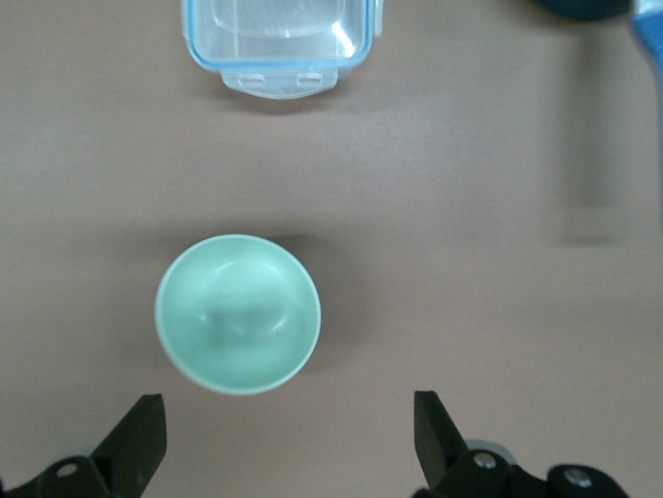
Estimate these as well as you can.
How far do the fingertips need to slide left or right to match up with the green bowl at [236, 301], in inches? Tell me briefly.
Roughly 2.4 inches left for the green bowl at [236, 301].
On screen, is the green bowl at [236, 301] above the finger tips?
Yes.
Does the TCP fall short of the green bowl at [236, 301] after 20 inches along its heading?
No
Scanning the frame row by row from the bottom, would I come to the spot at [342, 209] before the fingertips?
No.
